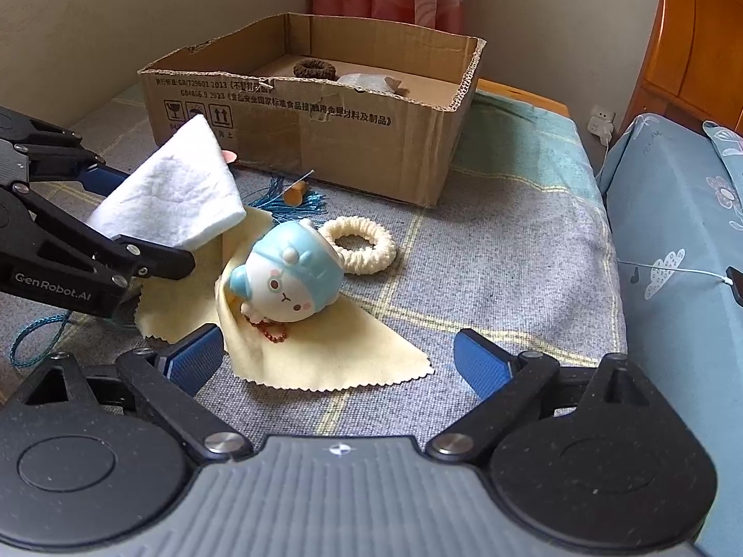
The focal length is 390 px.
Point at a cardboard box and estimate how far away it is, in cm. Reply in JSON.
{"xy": [392, 146], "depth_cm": 23.1}
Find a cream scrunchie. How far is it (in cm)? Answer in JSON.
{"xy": [366, 261], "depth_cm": 21.4}
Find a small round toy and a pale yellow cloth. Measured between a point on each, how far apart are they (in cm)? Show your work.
Small round toy: pixel (290, 277), depth ≈ 16.7 cm
Pale yellow cloth: pixel (340, 347), depth ≈ 18.1 cm
Difference in the image plane ≈ 4.1 cm
Depth difference = 18.1 - 16.7 = 1.4 cm
Straight-line distance = √(difference in the image plane² + depth difference²) = √(4.1² + 1.4²) = 4.3 cm
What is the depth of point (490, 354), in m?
0.115
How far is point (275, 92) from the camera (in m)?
0.234
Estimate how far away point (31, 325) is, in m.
0.175
